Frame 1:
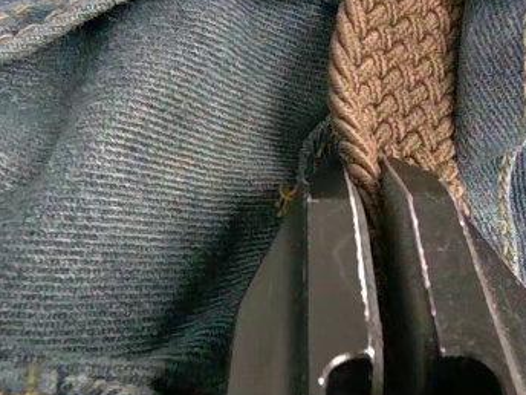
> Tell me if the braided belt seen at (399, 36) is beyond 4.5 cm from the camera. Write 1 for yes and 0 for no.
1
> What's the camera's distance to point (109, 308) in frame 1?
about 7.8 cm
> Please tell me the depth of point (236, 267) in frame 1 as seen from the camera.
about 9.2 cm
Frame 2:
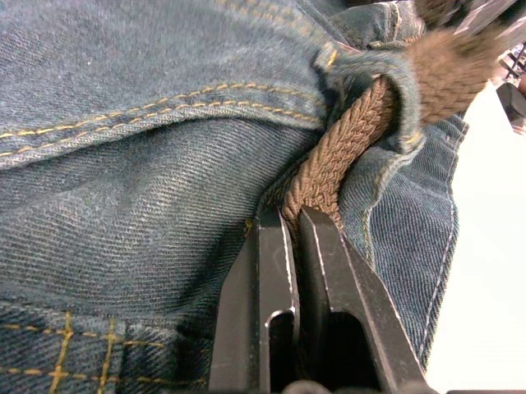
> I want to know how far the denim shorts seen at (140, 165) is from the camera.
about 8.7 cm
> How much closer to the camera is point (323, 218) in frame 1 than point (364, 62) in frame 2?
3.0 cm
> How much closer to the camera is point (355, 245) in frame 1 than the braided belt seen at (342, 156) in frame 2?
2.9 cm
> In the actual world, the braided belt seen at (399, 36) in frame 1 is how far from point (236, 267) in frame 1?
about 4.5 cm
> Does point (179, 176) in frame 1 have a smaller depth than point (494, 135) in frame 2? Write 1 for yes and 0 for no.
1
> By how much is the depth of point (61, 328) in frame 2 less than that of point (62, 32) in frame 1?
2.6 cm
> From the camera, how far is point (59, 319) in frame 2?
about 6.5 cm
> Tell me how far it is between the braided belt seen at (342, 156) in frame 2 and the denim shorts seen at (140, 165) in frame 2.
about 5.8 cm
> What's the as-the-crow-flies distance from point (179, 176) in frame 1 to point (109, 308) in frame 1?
about 2.0 cm
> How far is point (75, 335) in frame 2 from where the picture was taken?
about 6.5 cm
